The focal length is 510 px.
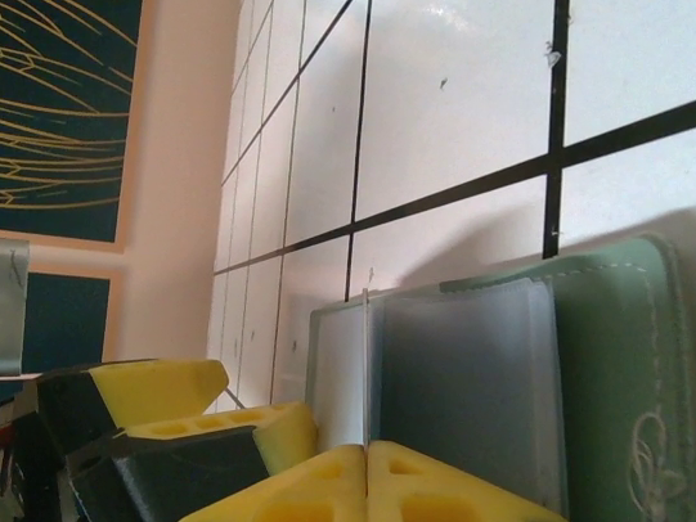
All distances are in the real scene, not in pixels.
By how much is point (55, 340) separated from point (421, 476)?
59.7 cm

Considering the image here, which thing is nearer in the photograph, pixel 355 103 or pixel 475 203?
pixel 475 203

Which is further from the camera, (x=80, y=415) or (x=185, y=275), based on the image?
(x=185, y=275)

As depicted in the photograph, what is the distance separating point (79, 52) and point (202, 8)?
15.7cm

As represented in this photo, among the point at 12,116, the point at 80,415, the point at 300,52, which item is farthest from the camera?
the point at 12,116

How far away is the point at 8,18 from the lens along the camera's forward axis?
1.885ft

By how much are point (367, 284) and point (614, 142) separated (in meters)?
0.098

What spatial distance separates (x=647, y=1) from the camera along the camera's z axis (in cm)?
7.9

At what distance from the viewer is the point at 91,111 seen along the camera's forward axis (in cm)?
59.7

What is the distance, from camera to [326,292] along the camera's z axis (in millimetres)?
206

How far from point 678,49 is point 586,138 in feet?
0.060

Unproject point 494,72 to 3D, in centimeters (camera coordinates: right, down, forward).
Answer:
(3.3, -4.2, 11.5)

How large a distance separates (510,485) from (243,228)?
34.7 cm

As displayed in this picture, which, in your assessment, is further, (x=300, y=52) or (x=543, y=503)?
(x=300, y=52)

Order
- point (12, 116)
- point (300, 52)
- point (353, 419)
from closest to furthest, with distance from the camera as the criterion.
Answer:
point (353, 419), point (300, 52), point (12, 116)

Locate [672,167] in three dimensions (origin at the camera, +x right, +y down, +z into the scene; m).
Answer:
(0.046, -0.013, 0.072)

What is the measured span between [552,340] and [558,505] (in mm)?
26

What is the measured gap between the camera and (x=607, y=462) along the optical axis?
0.232 ft

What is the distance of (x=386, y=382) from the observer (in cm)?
13.2

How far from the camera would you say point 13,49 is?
574mm

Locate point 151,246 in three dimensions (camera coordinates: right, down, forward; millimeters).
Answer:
(-232, -17, 604)

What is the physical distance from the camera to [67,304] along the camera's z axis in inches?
22.50

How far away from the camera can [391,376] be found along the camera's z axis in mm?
131
